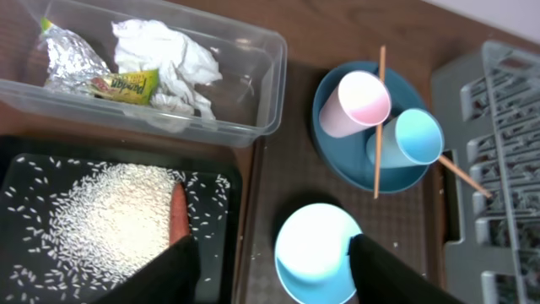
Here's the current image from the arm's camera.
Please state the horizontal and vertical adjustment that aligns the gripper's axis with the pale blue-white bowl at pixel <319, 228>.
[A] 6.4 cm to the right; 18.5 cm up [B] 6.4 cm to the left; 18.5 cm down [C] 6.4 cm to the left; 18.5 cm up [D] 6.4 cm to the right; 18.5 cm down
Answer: [D]
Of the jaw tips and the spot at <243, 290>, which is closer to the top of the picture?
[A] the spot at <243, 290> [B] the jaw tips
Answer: [B]
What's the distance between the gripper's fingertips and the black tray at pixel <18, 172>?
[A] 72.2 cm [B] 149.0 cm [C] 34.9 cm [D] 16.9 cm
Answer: [C]
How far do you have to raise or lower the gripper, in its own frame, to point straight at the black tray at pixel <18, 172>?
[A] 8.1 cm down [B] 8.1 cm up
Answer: [A]
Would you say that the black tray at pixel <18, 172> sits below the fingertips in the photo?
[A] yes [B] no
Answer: [B]
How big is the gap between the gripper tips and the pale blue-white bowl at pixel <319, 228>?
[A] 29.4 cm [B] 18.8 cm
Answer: [A]
